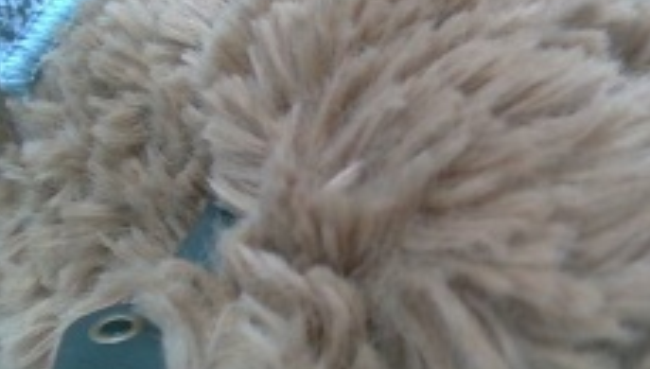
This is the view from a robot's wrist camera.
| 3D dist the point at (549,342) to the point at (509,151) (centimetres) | 2 |
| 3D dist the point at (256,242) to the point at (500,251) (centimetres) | 3 |
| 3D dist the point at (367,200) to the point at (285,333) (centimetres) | 2 |
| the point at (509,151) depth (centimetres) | 7 |
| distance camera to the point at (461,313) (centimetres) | 7 |
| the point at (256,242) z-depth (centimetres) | 8 |
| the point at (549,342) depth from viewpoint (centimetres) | 7 |
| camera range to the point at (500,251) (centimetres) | 7 |
